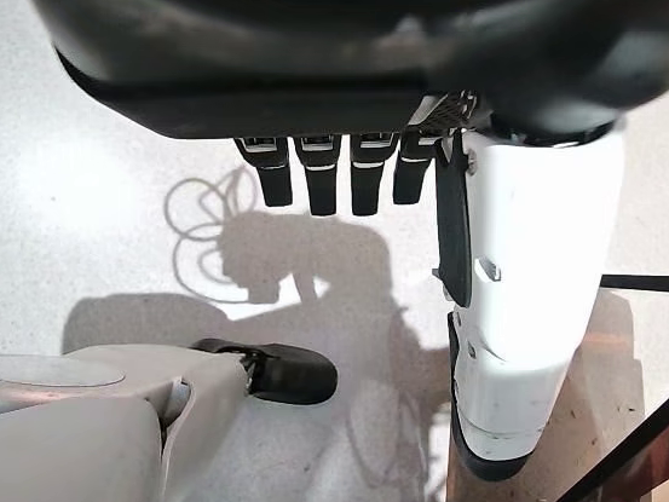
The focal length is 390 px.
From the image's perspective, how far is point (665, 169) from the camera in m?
0.63

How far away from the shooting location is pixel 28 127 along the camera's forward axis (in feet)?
1.63

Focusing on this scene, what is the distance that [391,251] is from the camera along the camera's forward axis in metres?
0.55

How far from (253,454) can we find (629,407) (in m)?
0.51

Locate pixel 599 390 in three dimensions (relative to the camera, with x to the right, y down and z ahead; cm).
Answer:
(36.6, 19.2, 54.0)

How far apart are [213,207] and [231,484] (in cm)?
33.2

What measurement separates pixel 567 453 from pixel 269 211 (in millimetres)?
506

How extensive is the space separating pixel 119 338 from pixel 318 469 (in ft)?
0.93

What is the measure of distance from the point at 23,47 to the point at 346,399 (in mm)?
621

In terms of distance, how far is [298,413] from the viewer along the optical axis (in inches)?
19.10

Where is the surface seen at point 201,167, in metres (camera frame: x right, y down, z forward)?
(-0.178, -0.112, 0.525)

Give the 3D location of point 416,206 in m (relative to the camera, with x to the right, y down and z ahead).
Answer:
(0.120, -0.066, 0.569)

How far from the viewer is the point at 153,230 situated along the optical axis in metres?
0.50

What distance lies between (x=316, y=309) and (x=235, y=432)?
0.562 feet

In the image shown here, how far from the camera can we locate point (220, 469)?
0.46 metres

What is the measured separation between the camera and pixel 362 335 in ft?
1.69

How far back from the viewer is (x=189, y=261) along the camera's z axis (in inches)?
19.69

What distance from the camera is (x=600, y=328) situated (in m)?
0.56
